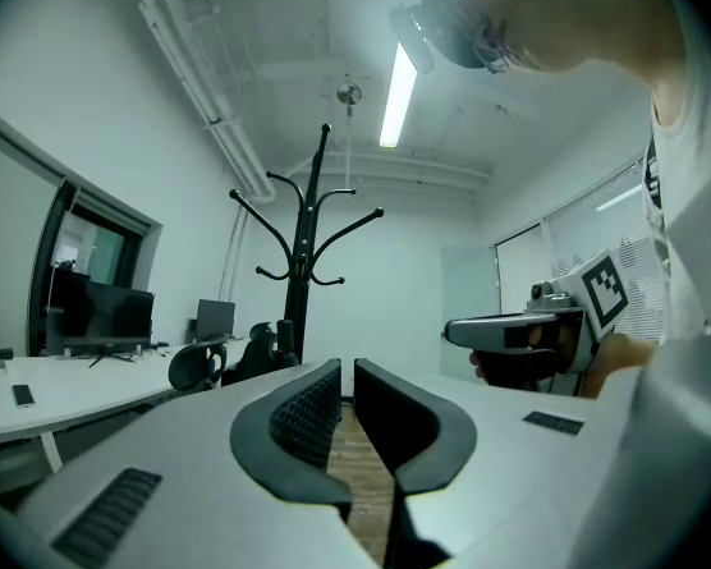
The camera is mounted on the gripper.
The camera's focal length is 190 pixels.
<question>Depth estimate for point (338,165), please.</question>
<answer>272.2 cm</answer>
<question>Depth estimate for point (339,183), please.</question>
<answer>287.9 cm</answer>
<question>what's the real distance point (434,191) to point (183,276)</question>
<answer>376.6 cm</answer>
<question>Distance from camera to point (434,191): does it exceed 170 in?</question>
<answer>No</answer>
